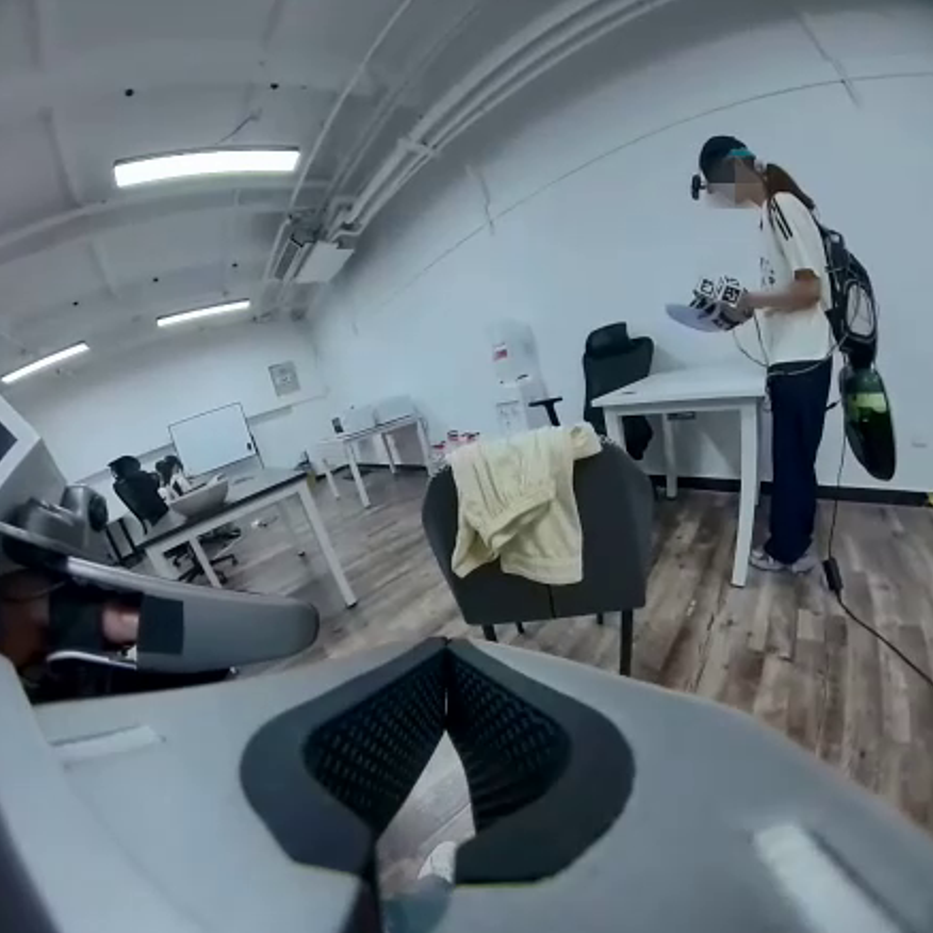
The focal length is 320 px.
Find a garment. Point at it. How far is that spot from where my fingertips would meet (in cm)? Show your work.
Where the fingertips would meet: at (433, 632), depth ~ 10.7 cm
Garment: at (514, 486), depth ~ 40.6 cm
Forward = object depth - fingertip depth = 40.6 - 10.7 = 29.9 cm
Right of the fingertips ~ 8.5 cm
Down from the fingertips ~ -4.6 cm
Distance = sqrt(forward**2 + right**2 + down**2) = sqrt(29.9**2 + 8.5**2 + (-4.6)**2) = 31.4 cm
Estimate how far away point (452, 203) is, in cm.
218.1
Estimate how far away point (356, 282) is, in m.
3.56
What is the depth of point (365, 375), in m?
4.16
